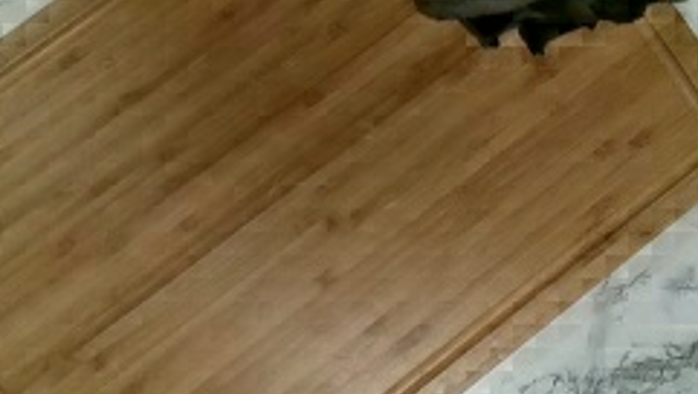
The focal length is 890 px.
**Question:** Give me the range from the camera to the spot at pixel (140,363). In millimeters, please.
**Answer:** 454 mm.

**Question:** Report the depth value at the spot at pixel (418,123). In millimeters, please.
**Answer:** 472 mm.

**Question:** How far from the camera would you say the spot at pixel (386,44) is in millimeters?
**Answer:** 480 mm.

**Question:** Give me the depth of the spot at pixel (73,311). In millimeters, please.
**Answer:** 459 mm.

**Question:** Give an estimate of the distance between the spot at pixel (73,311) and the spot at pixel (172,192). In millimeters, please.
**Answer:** 78 mm.

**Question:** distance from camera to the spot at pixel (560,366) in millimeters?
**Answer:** 471 mm.

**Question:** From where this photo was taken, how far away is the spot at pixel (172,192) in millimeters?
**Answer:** 467 mm.

